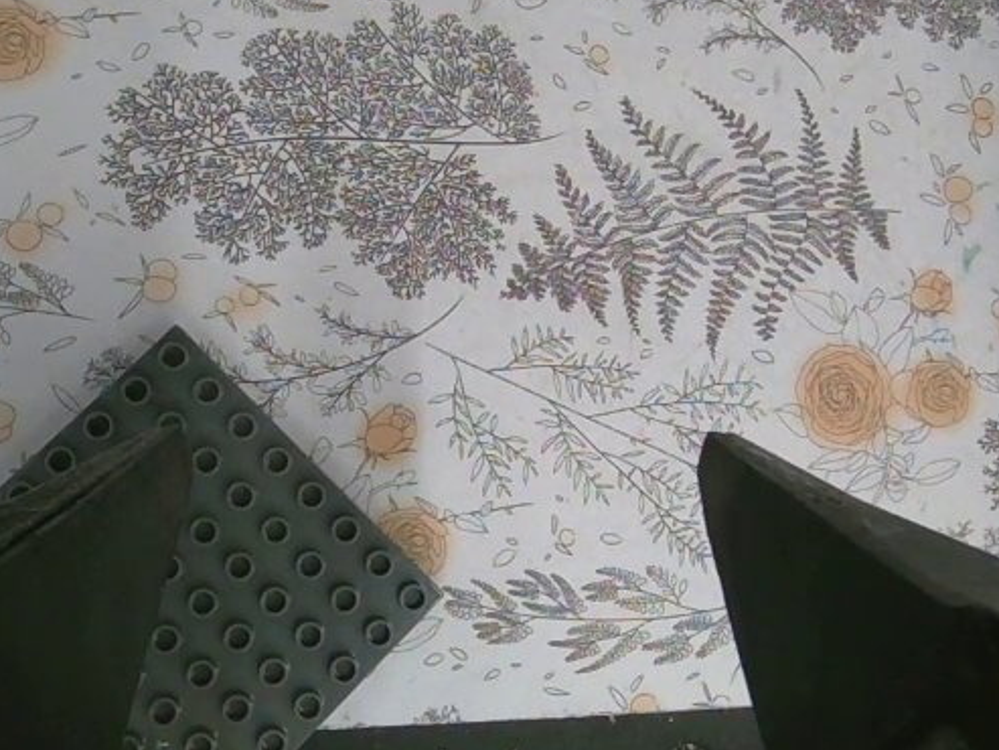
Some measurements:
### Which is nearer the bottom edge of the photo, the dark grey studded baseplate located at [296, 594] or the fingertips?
The dark grey studded baseplate located at [296, 594] is nearer the bottom of the photo than the fingertips.

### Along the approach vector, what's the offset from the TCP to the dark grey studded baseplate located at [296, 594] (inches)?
The dark grey studded baseplate located at [296, 594] is 1.5 inches ahead.

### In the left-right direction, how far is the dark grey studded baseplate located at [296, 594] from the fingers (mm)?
Probably 50 millimetres to the left.

